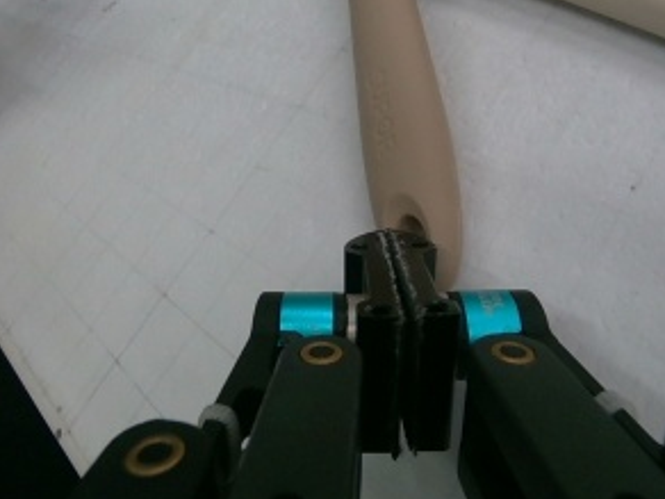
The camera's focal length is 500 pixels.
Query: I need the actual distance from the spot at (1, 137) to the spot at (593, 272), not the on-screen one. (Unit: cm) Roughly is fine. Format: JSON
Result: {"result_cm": 29}
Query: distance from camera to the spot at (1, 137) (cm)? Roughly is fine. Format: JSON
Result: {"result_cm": 26}
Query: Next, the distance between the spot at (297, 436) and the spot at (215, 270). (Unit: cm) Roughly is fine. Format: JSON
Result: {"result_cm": 10}
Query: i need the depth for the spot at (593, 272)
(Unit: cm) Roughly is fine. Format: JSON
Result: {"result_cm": 10}
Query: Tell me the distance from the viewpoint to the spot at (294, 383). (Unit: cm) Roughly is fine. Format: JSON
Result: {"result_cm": 6}
